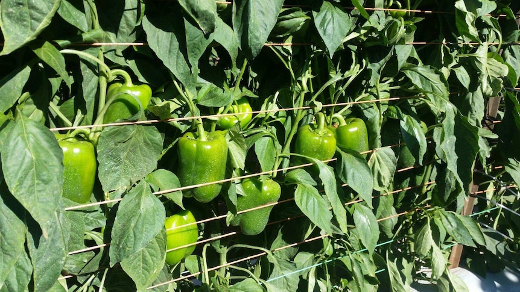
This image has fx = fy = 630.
the plant stem @ (87, 58) width (real) = 0.7 centimeters
required jaw opening for the small unripe pepper @ (202, 163) = 6.7 centimeters
the green leaf @ (458, 146) real width = 7.3 centimeters
the broad pepper leaf @ (136, 223) width (real) = 7.5 centimeters
